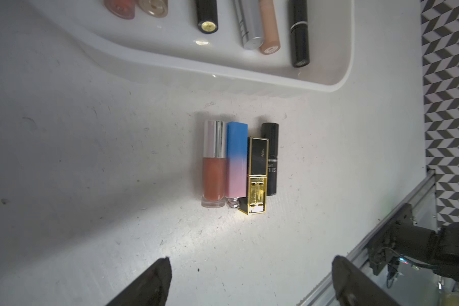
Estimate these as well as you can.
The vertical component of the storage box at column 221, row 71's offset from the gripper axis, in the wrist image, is 3.5 inches up.
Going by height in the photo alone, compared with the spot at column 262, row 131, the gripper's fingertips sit lower.
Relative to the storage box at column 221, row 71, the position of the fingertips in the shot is lower.
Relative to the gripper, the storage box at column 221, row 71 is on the left.
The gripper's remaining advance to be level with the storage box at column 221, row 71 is 2.7 inches.
